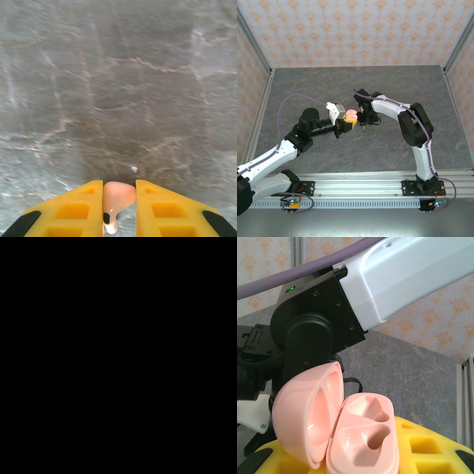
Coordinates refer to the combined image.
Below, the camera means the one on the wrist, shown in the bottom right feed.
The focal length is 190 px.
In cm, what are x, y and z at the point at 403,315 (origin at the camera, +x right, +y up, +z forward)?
(17.5, 14.5, 70.6)

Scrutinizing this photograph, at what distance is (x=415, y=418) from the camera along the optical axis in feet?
1.37

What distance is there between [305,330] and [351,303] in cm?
3.9

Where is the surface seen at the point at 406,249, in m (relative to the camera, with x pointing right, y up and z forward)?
(0.036, 0.075, 0.135)

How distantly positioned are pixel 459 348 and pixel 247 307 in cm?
74.9

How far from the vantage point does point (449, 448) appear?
63mm

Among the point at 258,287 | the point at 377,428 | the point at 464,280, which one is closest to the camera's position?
the point at 377,428

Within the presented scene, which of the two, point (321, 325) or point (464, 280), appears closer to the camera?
point (321, 325)

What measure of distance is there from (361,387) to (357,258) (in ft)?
1.18

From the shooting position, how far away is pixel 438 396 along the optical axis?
48.3cm

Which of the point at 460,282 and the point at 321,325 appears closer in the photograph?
the point at 321,325

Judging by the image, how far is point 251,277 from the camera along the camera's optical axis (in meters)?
0.64

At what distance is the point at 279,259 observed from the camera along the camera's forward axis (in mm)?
712

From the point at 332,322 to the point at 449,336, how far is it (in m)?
0.63

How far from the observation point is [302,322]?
131 mm

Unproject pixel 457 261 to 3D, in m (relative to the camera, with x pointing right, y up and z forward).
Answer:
(0.079, 0.072, 0.146)

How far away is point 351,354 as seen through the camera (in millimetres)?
574

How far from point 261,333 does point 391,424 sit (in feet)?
0.52

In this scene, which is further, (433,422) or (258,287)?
(433,422)

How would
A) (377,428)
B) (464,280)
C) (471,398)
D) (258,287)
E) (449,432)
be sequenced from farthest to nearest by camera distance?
(464,280) > (471,398) > (449,432) > (258,287) > (377,428)

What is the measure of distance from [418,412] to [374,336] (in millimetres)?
325

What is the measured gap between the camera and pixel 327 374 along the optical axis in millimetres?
71

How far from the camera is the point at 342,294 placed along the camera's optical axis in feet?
0.45
